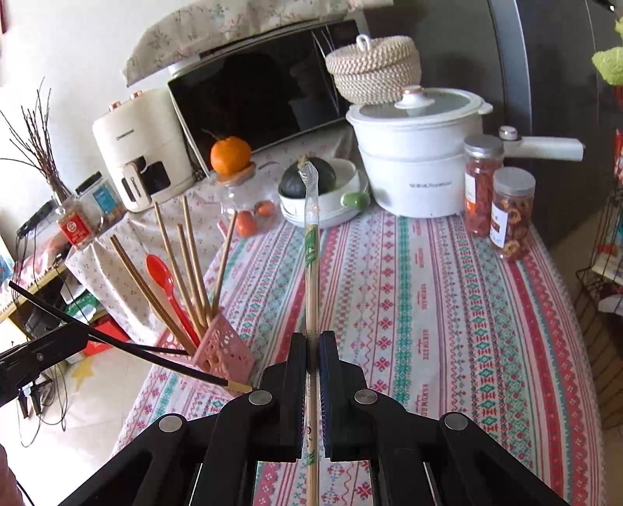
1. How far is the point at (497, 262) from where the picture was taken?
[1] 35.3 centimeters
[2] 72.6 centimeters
1
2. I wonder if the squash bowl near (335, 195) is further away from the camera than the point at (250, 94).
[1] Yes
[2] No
2
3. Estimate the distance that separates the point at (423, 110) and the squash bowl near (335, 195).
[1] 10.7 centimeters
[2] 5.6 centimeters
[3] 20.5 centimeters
3
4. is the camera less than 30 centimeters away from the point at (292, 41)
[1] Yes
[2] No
2
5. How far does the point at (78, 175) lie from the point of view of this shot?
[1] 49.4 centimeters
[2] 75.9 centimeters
2
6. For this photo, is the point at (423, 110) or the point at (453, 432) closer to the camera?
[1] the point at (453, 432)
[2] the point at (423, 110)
1
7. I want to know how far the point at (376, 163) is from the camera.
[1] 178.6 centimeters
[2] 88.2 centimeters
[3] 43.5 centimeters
3
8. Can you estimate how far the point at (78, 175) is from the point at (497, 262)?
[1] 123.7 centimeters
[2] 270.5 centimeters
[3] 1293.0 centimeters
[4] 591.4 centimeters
1
